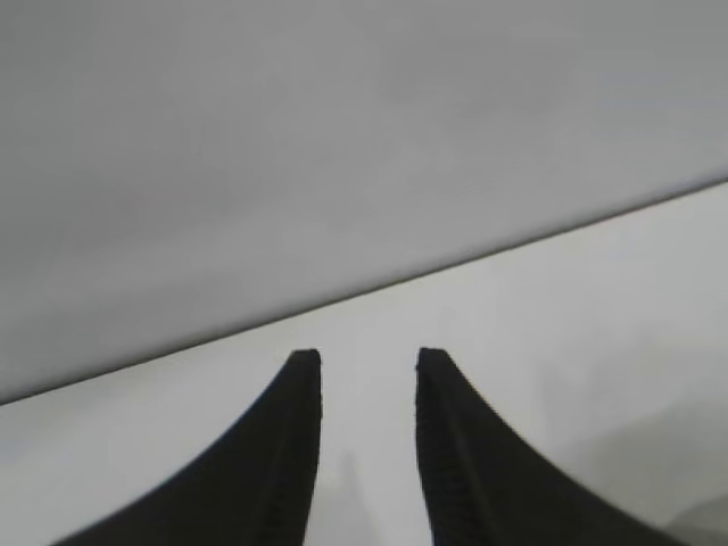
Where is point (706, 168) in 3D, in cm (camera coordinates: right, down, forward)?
(25.3, -6.7, 44.6)

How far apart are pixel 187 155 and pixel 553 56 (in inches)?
7.70

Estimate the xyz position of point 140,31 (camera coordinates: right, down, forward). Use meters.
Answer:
(-0.086, -0.084, 0.220)

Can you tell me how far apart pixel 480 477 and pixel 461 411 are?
18mm

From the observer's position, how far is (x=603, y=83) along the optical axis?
0.34 meters

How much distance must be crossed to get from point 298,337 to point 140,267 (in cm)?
12.0

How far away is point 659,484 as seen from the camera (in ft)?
1.13

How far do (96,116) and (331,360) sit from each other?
218mm

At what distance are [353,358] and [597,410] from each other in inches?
6.27

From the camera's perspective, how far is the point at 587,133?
0.37 m

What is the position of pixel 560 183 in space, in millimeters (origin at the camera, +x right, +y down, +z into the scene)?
(131, -52, 410)

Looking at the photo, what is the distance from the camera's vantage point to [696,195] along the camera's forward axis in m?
0.45

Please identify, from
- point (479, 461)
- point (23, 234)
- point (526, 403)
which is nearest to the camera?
point (479, 461)

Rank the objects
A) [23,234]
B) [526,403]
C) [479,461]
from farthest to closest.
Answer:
[526,403] > [23,234] > [479,461]

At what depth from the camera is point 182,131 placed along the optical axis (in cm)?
26.7

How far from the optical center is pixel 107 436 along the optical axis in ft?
1.22

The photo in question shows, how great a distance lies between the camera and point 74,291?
0.33 m

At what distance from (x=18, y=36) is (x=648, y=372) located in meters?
0.38

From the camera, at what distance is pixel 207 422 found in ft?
1.24

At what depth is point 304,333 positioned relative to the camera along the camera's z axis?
41.0 cm

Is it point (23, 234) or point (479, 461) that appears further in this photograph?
point (23, 234)
